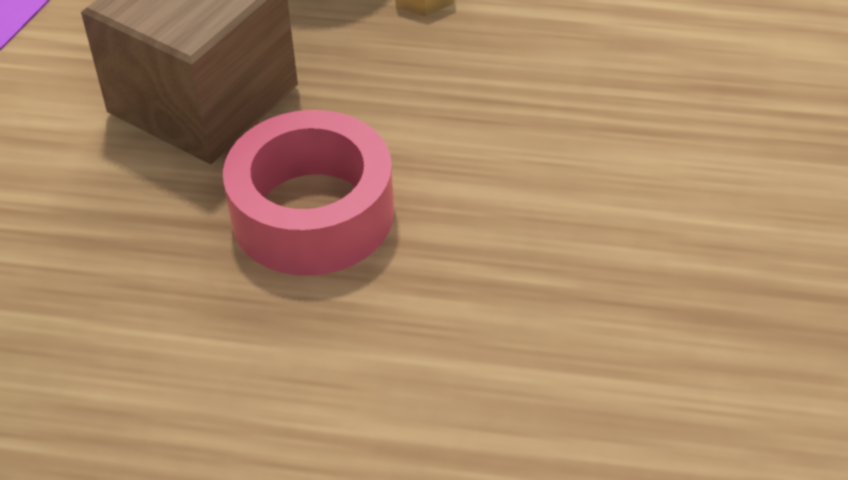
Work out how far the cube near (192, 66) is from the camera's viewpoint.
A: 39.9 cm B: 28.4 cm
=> A
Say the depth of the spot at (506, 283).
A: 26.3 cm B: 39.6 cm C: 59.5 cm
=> B
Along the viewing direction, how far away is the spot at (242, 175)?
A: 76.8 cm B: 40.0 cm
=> B
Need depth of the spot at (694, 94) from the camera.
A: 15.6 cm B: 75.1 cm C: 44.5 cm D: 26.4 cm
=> C
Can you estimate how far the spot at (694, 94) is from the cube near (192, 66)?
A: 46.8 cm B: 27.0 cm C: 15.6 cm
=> C
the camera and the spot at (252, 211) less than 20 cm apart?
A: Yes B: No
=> B
